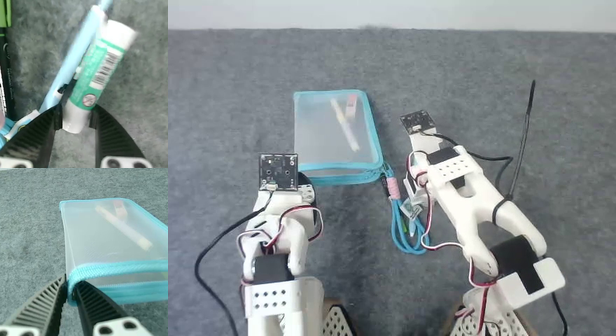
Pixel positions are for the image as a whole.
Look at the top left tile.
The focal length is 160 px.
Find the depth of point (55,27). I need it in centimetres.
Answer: approx. 11.3 cm
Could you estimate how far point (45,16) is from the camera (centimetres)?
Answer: approx. 11.1 cm
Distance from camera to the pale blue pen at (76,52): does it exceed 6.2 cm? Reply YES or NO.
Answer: YES
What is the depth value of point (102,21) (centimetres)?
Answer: approx. 10.4 cm
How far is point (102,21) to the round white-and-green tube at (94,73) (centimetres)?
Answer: approx. 3.4 cm
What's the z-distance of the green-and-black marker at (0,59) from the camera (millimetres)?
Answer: approx. 111 mm
